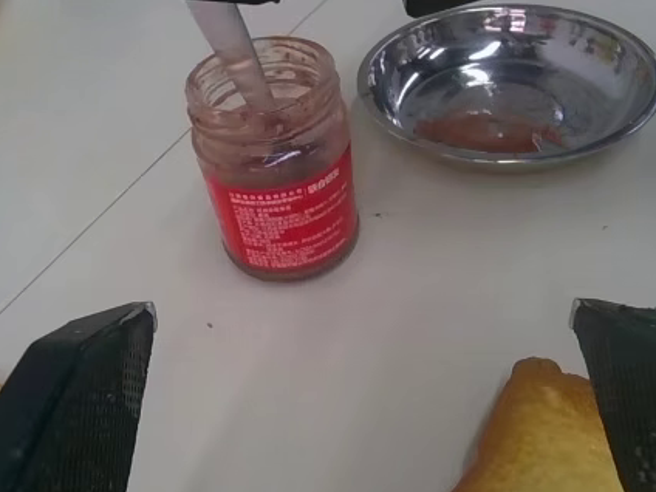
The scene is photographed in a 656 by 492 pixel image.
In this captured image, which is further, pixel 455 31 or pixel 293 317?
pixel 455 31

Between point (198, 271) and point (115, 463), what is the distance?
0.192 metres

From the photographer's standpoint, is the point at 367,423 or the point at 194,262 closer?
the point at 367,423

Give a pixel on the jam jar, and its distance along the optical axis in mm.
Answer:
[273, 158], 206 mm

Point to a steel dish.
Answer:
(509, 82)

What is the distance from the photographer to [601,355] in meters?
0.094

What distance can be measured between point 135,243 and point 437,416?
163 millimetres

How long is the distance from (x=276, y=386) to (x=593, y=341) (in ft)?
0.484

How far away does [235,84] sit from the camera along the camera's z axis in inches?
8.00

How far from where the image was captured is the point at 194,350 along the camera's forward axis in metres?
0.241

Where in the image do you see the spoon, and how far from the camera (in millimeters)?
(228, 37), 195 millimeters

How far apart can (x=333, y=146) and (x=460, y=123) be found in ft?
0.402

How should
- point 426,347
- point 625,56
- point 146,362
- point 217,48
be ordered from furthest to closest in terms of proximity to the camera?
point 625,56
point 426,347
point 217,48
point 146,362

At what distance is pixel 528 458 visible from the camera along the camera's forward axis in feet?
0.548

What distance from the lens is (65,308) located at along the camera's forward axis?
26.6cm

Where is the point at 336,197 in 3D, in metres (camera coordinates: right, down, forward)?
(0.003, -0.018, 0.228)

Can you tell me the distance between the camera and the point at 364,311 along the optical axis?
245 mm

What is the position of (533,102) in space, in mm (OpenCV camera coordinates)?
(104, -73, 316)

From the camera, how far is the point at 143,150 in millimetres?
344

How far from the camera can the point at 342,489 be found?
0.641 ft
